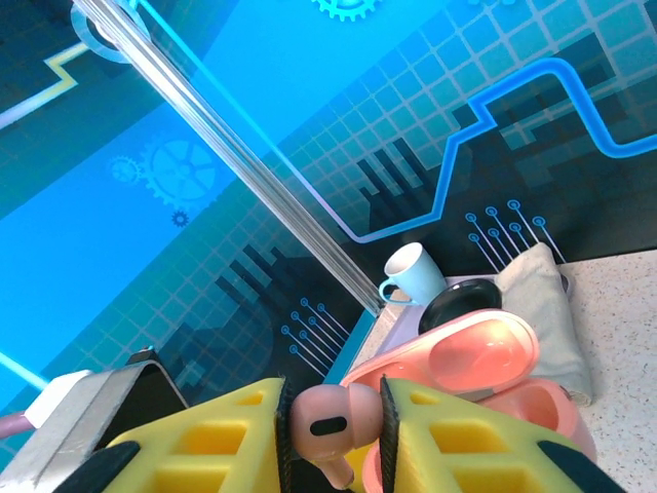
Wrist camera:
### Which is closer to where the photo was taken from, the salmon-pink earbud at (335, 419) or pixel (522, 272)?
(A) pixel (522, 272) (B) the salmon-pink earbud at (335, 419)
(B) the salmon-pink earbud at (335, 419)

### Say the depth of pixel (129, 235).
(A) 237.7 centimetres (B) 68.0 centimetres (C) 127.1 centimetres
(B) 68.0 centimetres

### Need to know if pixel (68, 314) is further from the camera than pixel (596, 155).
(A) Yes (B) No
(A) Yes

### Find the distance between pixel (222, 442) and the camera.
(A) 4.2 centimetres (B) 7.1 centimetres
(B) 7.1 centimetres

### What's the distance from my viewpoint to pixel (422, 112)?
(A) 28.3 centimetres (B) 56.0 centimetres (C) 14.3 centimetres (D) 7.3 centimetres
(B) 56.0 centimetres

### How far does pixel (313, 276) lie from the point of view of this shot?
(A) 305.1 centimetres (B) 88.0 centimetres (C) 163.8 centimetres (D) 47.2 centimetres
(B) 88.0 centimetres

